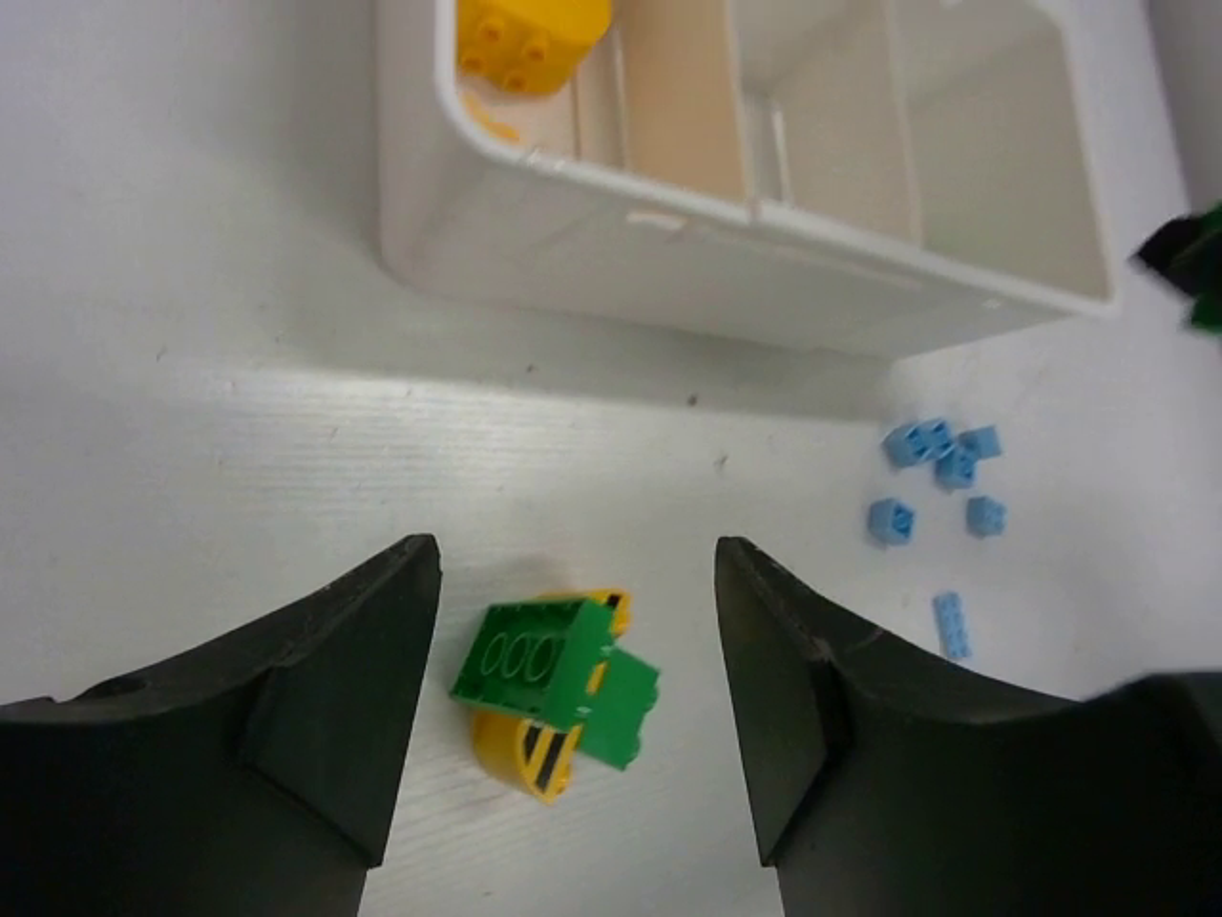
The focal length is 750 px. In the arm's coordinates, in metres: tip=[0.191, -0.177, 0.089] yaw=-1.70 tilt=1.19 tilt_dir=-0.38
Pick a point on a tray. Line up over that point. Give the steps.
Tray: at (764, 213)
Spot straight below the gripper: (437, 584)
Offset right in the picture ~ 0.051 m
Offset up in the picture ~ 0.090 m
Picture right, in the arm's axes = (cos(yaw), sin(yaw)) = (cos(-1.70), sin(-1.70)) = (-0.129, -0.992)
Picture up, in the arm's axes = (-sin(yaw), cos(yaw)) = (0.992, -0.129)
Move = offset right * picture right + offset up * picture up = 0.051 * (-0.129, -0.992) + 0.090 * (0.992, -0.129) = (0.083, -0.062) m
Target = tip + move = (0.191, -0.177) + (0.083, -0.062) = (0.274, -0.239) m
Length of the move = sqrt(0.083**2 + (-0.062)**2) = 0.104 m
Lined up before moving (within 0.02 m)? 0.104 >= 0.02, so no
